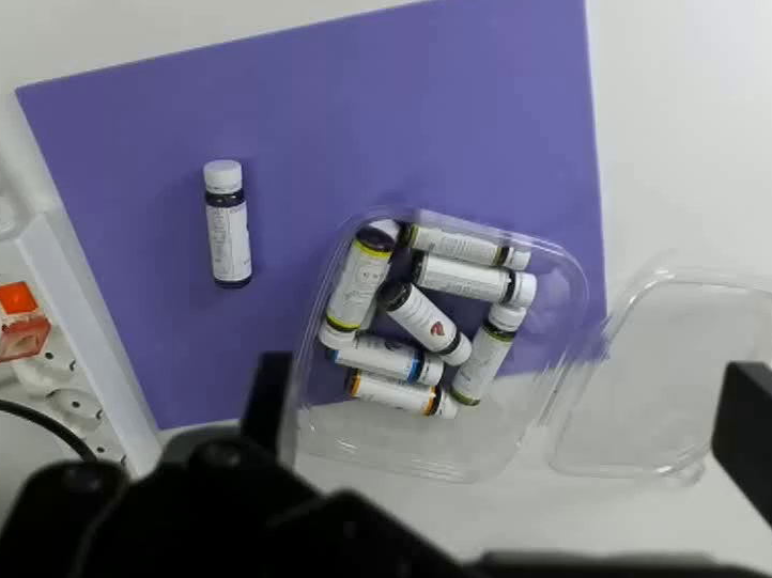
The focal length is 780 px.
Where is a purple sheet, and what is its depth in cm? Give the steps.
Location: (415, 105)
Endpoints: (88, 260), (593, 151)
Apparent span = sqrt((593 - 88)**2 + (260 - 151)**2) = 517 px
Real span ~ 32.4 cm
Depth = focal length * real span / apparent span = 780 * 32.4 / 517 = 48.9 cm
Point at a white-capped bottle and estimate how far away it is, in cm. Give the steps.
Location: (448, 276)
Endpoints: (413, 268), (534, 292)
Apparent span = sqrt((534 - 413)**2 + (292 - 268)**2) = 123 px
Real span ~ 7.9 cm
Depth = focal length * real span / apparent span = 780 * 7.9 / 123 = 50.1 cm
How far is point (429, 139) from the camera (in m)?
0.467
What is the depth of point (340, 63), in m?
0.444
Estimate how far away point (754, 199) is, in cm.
48.9
